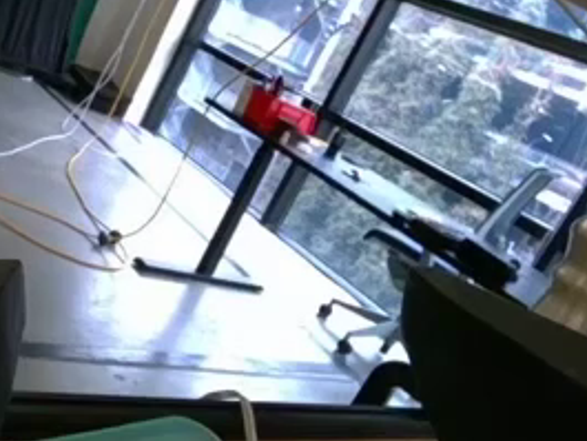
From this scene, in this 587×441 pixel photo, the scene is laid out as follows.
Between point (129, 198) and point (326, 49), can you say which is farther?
point (326, 49)

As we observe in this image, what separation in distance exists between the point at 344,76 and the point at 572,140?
1.265 metres

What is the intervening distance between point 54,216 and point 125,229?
37.4cm

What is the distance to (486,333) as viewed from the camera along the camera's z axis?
90 mm

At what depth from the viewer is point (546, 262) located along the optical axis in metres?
3.599

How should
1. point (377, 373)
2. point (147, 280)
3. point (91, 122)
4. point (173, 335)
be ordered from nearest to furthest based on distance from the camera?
point (377, 373) < point (173, 335) < point (147, 280) < point (91, 122)

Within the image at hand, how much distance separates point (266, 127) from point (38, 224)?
3.292 feet

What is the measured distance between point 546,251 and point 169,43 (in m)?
2.617

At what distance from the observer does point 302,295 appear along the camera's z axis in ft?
12.309

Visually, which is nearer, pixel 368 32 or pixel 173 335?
pixel 173 335

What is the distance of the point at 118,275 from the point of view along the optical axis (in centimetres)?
280.8

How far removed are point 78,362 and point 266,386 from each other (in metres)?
0.775

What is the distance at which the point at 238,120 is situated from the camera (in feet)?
9.522

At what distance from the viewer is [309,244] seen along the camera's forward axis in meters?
4.230

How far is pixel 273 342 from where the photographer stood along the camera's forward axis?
119.48 inches

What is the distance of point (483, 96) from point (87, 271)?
2254 mm

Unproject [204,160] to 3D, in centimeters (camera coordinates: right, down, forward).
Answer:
(-58.9, -39.3, 469.9)

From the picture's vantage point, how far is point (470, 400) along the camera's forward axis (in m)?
0.095

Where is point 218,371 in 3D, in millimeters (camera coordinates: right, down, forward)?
(-271, 525, 2546)

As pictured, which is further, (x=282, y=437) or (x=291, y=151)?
(x=291, y=151)

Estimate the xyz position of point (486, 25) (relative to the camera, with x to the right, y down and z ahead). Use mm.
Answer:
(962, -1004, 3878)

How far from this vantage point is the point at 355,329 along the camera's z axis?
3.536 metres

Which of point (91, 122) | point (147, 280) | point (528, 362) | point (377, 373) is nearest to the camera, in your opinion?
point (528, 362)
